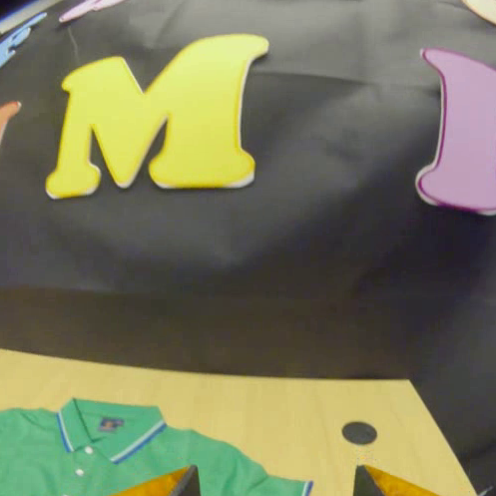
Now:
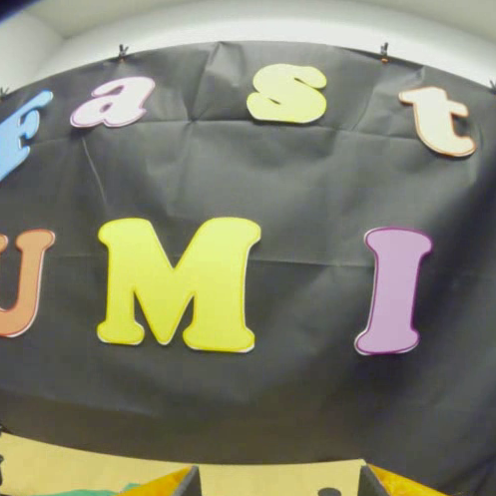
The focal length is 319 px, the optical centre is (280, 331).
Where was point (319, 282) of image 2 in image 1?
[358, 100]
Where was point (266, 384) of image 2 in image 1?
[272, 236]
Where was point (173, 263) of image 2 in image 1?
[144, 88]
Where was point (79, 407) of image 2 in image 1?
[26, 293]
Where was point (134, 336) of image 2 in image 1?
[87, 182]
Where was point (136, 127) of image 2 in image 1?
[126, 2]
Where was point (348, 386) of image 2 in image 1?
[399, 261]
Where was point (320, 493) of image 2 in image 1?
[346, 430]
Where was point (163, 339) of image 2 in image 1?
[123, 179]
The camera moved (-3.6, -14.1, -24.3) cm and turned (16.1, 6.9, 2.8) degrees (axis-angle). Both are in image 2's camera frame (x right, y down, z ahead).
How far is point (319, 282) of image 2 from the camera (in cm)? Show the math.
Match in image 1: (358, 100)
Lens distortion: too large to triangulate
Depth by eye ≈ 64.4 cm
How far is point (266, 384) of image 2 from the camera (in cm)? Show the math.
Match in image 1: (272, 236)
Lens distortion: too large to triangulate
Depth by eye ≈ 66.6 cm
